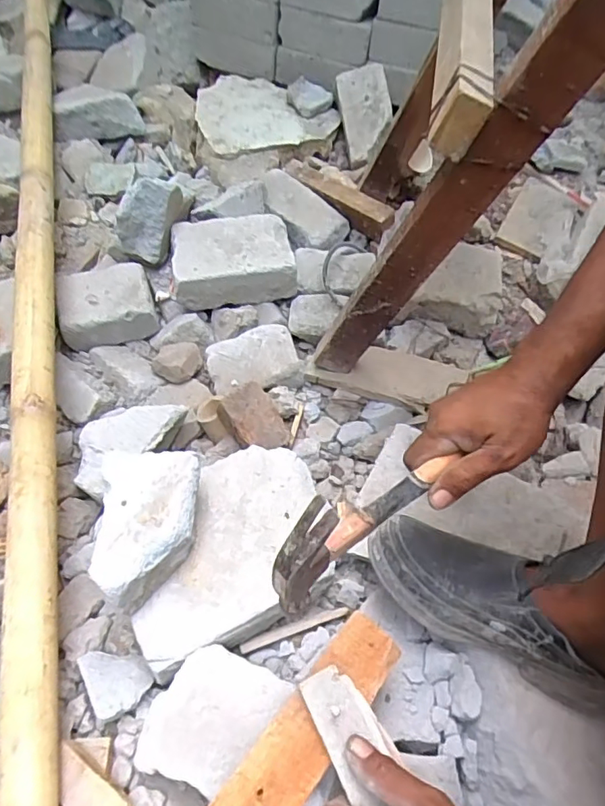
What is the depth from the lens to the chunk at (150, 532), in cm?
57.2
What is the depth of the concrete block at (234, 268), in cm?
89.3
